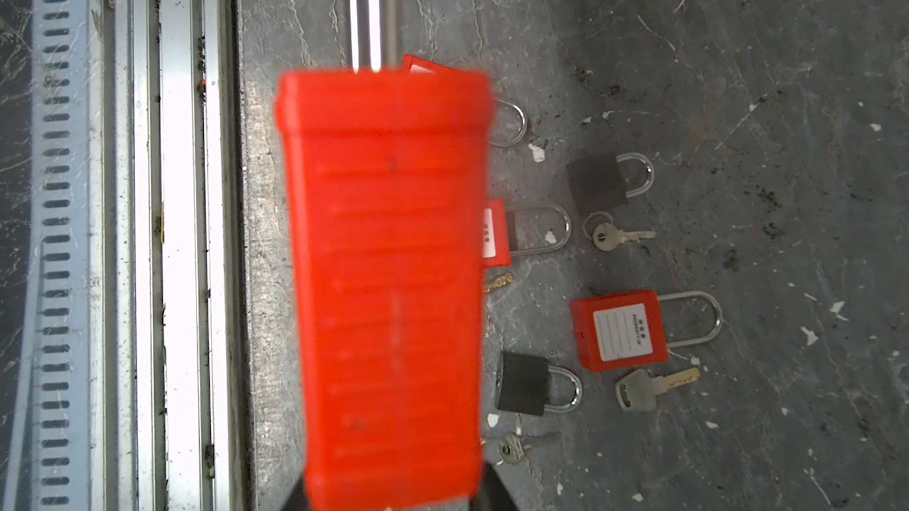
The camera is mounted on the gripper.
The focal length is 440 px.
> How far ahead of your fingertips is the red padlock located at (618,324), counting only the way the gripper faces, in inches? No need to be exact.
6 inches.
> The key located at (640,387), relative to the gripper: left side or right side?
Right.
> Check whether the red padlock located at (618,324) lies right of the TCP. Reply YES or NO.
YES.
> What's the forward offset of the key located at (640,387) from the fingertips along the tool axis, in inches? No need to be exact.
5 inches.
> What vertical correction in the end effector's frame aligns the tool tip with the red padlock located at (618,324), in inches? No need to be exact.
3 inches down.
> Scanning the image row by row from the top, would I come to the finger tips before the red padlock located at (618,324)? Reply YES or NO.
NO.
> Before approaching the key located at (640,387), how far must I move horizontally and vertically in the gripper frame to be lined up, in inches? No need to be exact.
6 inches right / 5 inches down.
